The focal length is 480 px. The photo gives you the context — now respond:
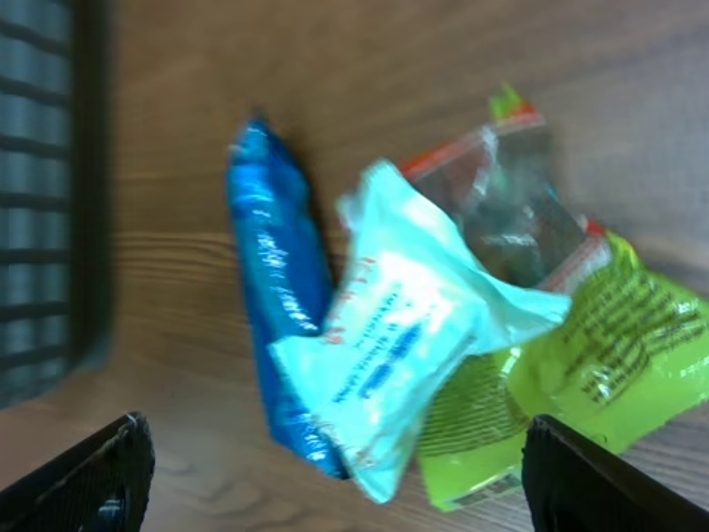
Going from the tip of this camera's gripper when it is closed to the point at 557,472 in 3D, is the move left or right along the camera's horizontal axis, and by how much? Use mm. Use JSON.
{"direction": "right", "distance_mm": 38}

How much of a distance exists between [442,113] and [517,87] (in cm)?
3.6

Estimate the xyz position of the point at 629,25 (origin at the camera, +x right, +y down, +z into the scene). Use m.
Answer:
(0.113, -0.099, 0.199)

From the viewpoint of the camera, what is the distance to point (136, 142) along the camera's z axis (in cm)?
36.1

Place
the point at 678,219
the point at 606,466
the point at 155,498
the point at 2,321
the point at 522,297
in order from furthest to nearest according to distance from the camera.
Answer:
the point at 155,498 → the point at 2,321 → the point at 678,219 → the point at 522,297 → the point at 606,466

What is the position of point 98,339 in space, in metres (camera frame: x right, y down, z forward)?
(-0.203, 0.058, 0.369)

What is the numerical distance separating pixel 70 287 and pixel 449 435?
28.9cm

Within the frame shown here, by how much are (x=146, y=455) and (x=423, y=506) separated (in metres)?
0.19

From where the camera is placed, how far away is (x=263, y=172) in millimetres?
246

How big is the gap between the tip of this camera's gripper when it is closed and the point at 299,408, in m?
0.15

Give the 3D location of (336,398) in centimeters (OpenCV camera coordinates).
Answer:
(-0.8, 5.4, 19.5)

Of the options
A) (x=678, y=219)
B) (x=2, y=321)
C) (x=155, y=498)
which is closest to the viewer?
(x=678, y=219)

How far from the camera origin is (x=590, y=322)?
18.1 cm

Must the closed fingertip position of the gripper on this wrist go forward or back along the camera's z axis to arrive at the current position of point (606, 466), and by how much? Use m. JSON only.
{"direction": "back", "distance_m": 0.024}

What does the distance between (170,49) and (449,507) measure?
13.53 inches

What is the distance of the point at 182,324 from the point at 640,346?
0.28 meters

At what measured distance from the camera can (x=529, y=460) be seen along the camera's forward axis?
9.4 centimetres

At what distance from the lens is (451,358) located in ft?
0.56

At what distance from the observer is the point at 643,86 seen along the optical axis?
0.20 m

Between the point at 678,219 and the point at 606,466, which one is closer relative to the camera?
the point at 606,466

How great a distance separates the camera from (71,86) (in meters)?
0.34

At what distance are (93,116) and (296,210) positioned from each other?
225 mm

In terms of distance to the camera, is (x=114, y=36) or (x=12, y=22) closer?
(x=12, y=22)

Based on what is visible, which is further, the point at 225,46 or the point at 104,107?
the point at 104,107

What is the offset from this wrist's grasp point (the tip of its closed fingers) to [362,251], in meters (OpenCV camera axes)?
(0.007, -0.040, 0.084)

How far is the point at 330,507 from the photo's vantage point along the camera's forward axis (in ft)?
0.91

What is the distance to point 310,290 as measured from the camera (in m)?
0.25
